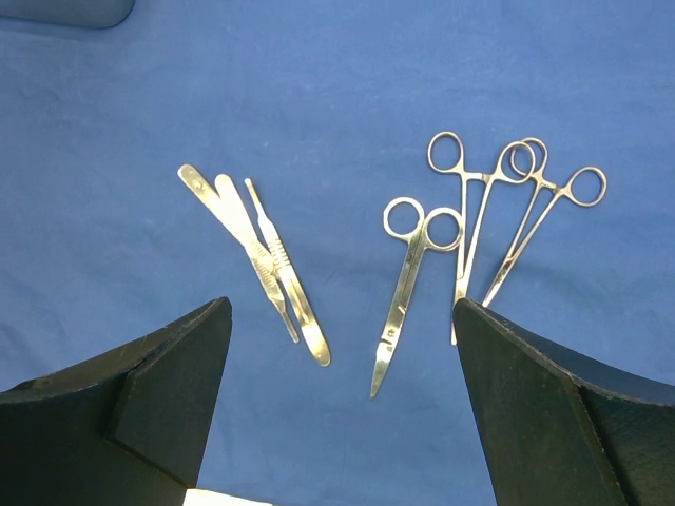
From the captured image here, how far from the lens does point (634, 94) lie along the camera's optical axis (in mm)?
276

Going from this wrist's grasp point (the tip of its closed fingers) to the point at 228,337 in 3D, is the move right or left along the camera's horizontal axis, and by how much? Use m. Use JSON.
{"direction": "left", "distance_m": 0.040}

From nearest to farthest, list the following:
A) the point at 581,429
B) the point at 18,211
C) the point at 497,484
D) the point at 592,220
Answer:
1. the point at 581,429
2. the point at 497,484
3. the point at 592,220
4. the point at 18,211

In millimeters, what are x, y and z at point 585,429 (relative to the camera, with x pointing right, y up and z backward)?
(40, -28, -69)

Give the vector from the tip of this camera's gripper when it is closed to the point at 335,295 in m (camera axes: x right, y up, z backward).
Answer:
(-0.005, -0.006, -0.128)

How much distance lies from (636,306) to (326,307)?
0.201 meters

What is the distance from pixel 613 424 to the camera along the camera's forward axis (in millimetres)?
62

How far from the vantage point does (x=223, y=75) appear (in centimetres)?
29.6

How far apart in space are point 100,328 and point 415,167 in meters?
0.245

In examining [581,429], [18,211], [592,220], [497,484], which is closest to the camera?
[581,429]

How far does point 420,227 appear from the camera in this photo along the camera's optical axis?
276mm

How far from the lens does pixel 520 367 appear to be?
9.4 centimetres

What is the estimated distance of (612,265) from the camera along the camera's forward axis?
0.268m

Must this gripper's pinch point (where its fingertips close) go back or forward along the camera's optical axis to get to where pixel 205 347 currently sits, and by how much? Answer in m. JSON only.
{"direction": "back", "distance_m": 0.027}

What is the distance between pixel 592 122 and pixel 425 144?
0.113m

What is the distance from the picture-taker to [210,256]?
0.936 feet

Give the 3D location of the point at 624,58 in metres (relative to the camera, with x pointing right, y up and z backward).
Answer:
(0.189, 0.136, -0.278)

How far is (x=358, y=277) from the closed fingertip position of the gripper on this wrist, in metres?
0.128

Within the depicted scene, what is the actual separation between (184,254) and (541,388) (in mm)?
255

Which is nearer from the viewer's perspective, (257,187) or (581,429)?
(581,429)

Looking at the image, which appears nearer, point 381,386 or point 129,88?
point 381,386

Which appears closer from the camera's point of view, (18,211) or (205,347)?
(205,347)

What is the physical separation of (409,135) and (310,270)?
0.375 ft

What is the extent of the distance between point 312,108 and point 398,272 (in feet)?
0.424

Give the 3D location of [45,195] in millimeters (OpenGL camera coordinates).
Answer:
(-218, 47, -298)

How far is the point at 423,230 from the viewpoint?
27.5 cm

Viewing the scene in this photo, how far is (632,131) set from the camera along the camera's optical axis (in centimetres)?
27.4
